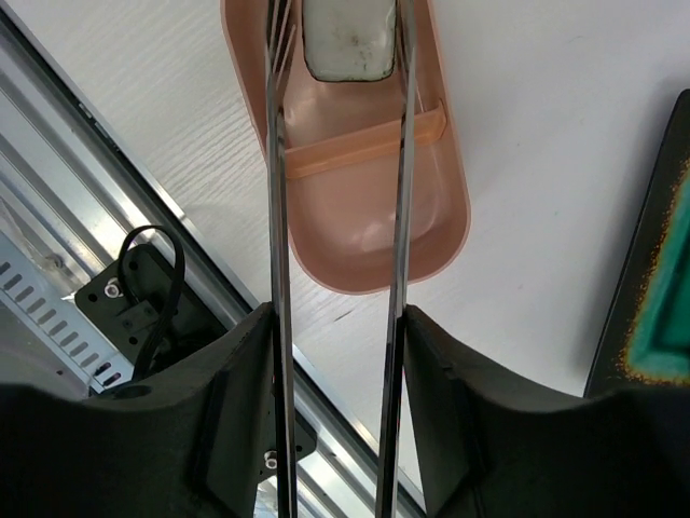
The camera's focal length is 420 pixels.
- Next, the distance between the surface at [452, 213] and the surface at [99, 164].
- Just about 22.7 centimetres.
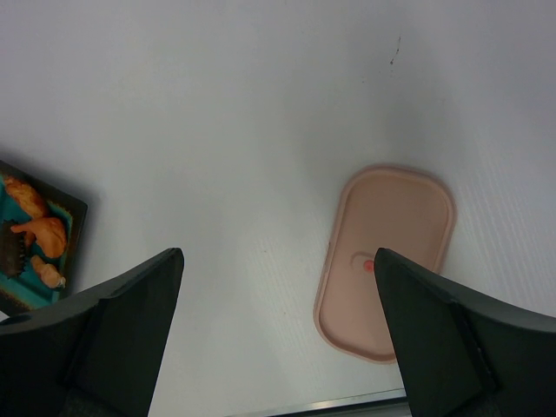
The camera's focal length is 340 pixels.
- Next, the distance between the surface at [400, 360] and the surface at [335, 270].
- Just about 21.6 centimetres.
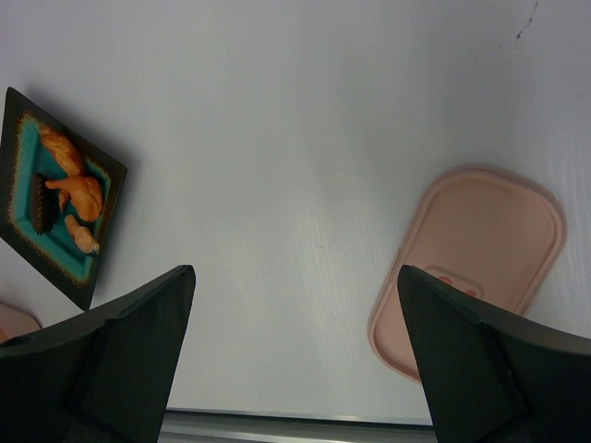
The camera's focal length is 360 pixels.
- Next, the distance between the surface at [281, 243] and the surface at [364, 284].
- Just about 8.7 centimetres.
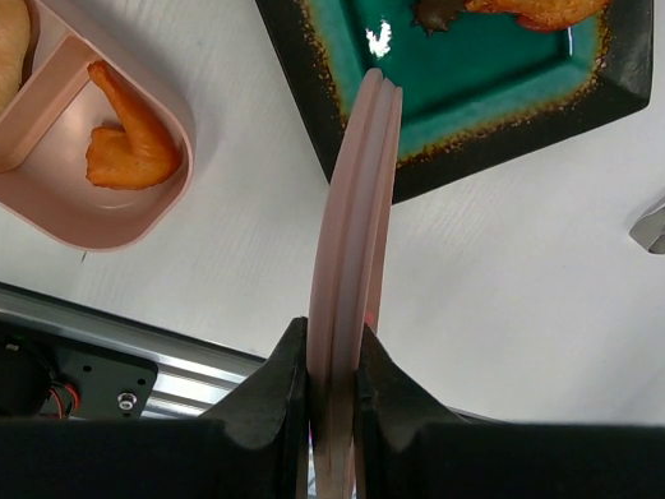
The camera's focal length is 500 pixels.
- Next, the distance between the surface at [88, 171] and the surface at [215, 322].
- Just about 14.4 centimetres.
